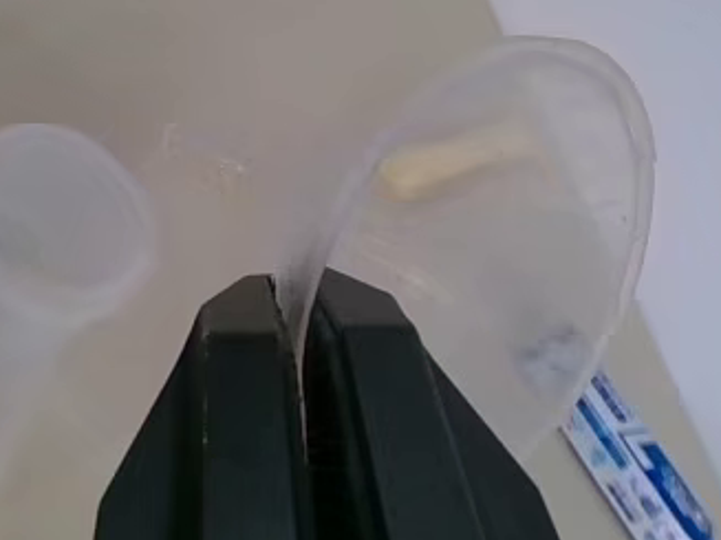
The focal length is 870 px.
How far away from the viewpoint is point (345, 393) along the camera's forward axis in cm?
7.2

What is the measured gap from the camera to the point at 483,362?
151 mm

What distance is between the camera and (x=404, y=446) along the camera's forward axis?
0.220ft

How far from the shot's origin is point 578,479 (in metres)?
0.550

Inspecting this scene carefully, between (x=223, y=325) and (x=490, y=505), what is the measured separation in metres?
0.027

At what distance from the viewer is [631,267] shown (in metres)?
0.158

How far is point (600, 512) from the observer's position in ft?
1.811

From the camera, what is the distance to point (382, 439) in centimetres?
6.7

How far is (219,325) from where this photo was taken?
7.7 centimetres

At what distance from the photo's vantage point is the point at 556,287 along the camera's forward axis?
153 mm

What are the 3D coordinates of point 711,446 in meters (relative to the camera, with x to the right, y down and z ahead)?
(0.259, 0.131, 0.695)

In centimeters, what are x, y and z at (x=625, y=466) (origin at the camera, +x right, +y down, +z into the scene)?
(15.6, 11.7, 54.9)

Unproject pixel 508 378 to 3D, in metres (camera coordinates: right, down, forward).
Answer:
(0.024, 0.018, 0.151)
